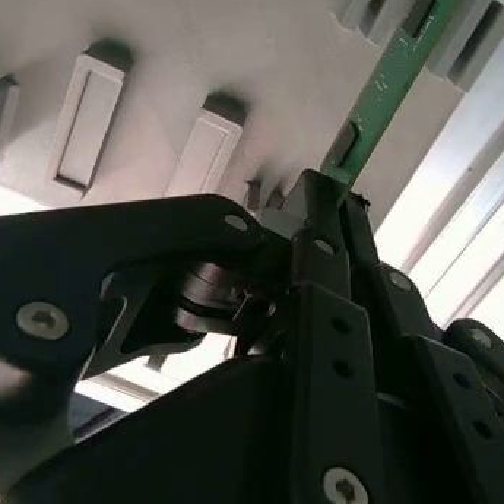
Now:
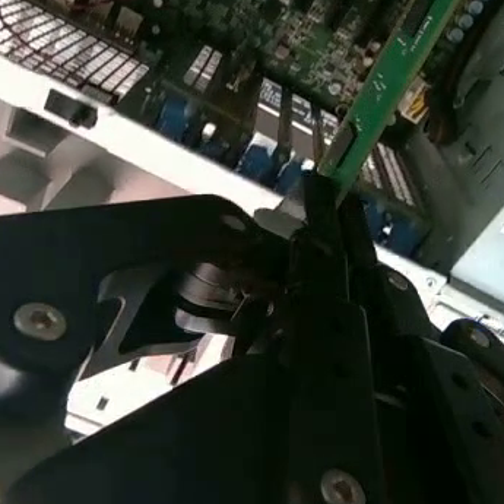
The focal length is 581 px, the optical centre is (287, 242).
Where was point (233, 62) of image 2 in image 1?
out of view
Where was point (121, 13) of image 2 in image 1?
out of view
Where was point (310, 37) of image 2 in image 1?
out of view
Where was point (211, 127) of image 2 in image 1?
out of view
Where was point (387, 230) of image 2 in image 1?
out of view
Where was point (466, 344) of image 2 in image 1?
on the gripper
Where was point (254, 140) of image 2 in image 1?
out of view
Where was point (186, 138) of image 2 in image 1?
out of view
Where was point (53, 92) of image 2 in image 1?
out of view
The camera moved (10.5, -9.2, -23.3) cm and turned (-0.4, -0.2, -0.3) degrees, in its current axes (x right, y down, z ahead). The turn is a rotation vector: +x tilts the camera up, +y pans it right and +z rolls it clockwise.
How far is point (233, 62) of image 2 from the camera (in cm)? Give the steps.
Same point in image 1: out of view, so can't triangulate
Estimated depth ≈ 32.8 cm
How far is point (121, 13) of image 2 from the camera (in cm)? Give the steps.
Same point in image 1: out of view, so can't triangulate
Estimated depth ≈ 33.0 cm
